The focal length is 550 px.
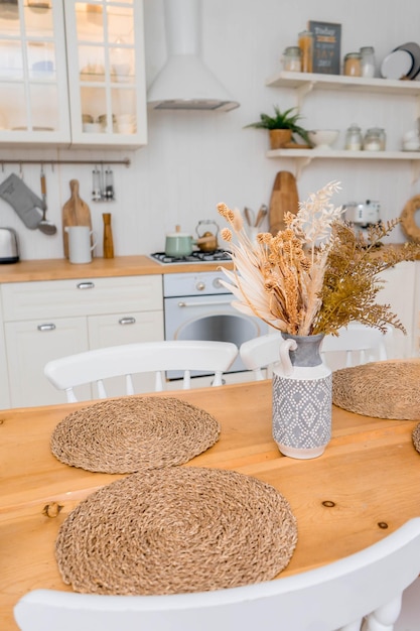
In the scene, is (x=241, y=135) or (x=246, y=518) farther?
(x=241, y=135)

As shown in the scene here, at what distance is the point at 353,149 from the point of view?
3320 mm

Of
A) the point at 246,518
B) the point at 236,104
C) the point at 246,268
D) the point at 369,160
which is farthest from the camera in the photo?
the point at 369,160

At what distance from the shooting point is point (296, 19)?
3.26 m

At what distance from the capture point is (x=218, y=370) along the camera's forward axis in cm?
143

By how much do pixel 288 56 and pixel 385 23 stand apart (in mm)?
833

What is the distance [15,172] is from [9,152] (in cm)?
10

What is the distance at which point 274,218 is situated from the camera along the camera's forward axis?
11.0 feet

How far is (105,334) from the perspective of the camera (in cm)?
263

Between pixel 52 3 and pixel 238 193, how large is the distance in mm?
1381

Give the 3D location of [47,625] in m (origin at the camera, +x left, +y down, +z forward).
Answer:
(0.13, 0.25, 0.44)

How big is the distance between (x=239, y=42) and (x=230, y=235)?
9.01 ft

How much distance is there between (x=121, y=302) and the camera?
2.62 m

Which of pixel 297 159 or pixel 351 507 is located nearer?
pixel 351 507

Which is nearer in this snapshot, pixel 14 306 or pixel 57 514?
pixel 57 514

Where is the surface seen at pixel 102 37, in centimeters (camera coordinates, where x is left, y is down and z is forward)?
(52, -133, 265)

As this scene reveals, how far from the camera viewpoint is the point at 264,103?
328cm

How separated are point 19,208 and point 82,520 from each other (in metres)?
2.47

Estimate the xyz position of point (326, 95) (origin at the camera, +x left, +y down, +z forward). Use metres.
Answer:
(-0.72, -1.35, 3.39)

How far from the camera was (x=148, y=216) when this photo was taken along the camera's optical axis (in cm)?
319

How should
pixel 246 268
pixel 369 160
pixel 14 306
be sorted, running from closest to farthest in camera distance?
1. pixel 246 268
2. pixel 14 306
3. pixel 369 160

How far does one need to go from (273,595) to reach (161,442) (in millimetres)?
581

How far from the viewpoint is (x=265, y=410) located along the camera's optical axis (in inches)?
47.3
